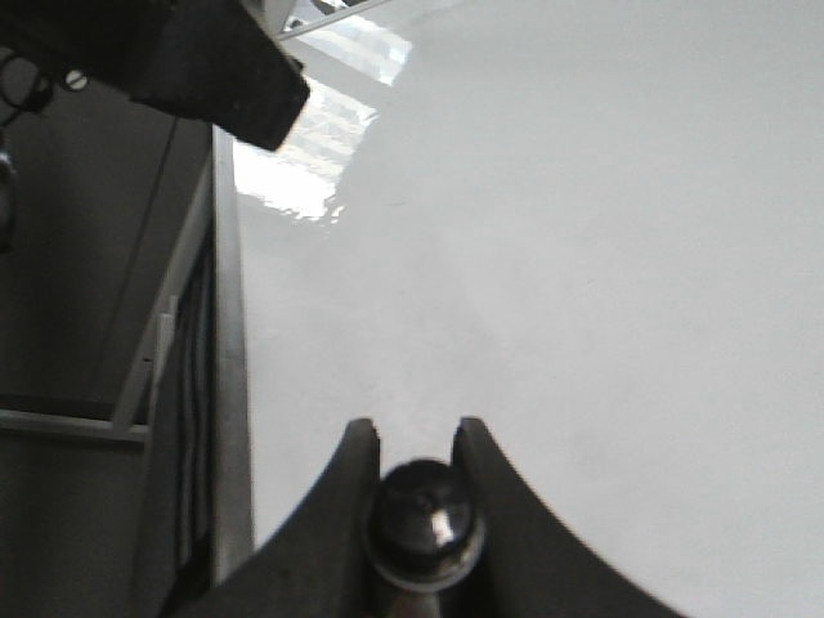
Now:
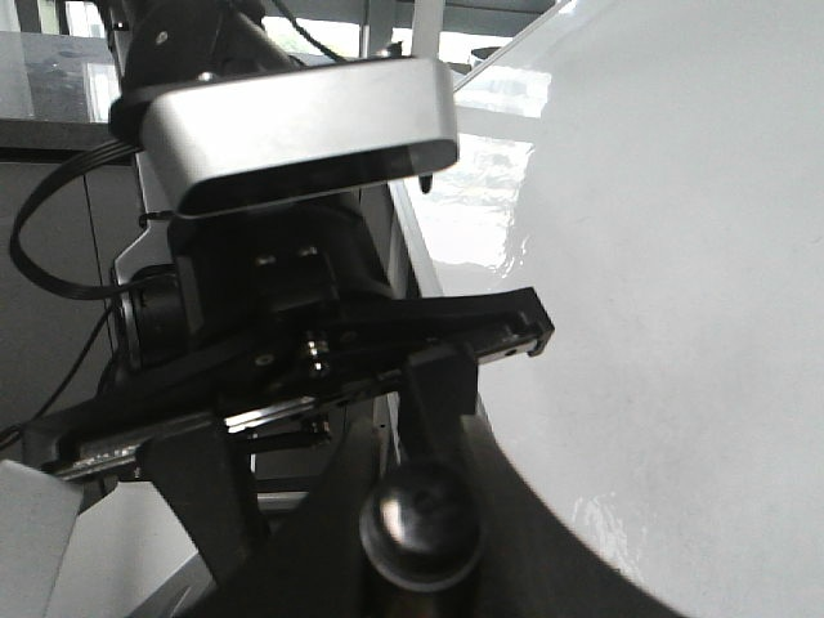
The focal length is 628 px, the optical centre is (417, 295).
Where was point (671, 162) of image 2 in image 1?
[493, 171]
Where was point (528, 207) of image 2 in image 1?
[353, 175]
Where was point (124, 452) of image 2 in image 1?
moved
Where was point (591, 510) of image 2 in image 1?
hidden
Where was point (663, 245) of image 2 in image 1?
[464, 250]
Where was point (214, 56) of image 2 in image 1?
moved
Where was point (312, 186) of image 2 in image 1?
moved
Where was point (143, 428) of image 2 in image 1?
moved
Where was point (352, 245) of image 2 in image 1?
moved
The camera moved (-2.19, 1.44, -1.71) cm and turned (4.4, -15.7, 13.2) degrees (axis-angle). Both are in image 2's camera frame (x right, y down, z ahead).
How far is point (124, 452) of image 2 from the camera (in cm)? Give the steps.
Match in image 1: it moved, so can't triangulate
Estimated depth: about 16.8 cm
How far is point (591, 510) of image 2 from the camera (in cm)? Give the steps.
Match in image 1: hidden, so can't triangulate
Estimated depth: about 31.3 cm
